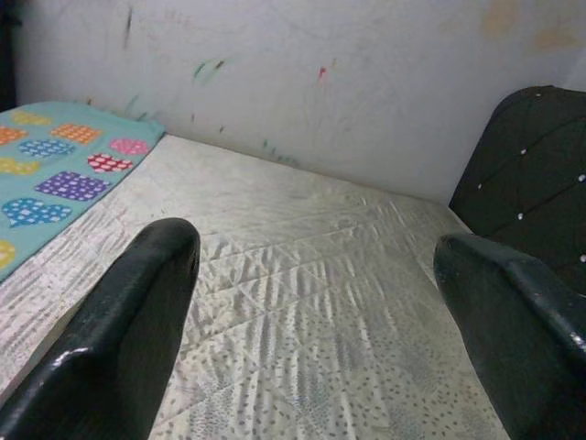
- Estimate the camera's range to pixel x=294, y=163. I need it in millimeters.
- around 1532 millimeters
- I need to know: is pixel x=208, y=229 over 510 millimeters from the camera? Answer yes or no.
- yes
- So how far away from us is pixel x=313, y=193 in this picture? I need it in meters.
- around 1.310 meters
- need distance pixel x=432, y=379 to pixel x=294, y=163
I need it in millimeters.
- around 1033 millimeters
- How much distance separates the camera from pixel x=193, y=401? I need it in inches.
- around 20.1 inches
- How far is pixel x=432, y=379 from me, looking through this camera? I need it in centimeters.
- around 67.8 centimeters
